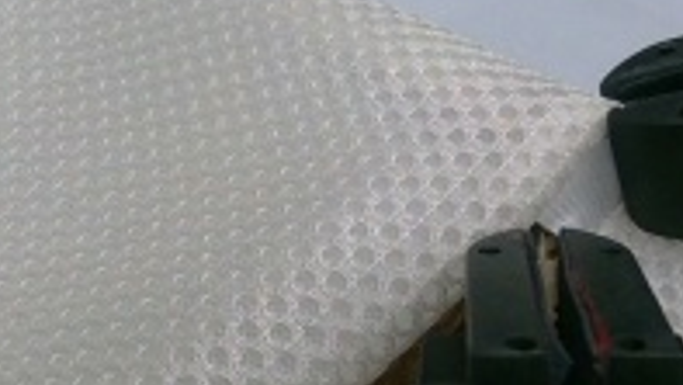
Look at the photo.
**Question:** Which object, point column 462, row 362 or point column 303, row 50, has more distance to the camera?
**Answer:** point column 303, row 50

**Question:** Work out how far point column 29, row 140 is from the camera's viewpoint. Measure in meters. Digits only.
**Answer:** 0.166

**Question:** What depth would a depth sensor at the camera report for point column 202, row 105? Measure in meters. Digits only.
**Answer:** 0.150

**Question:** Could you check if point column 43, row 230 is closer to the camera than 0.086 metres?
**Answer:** No.

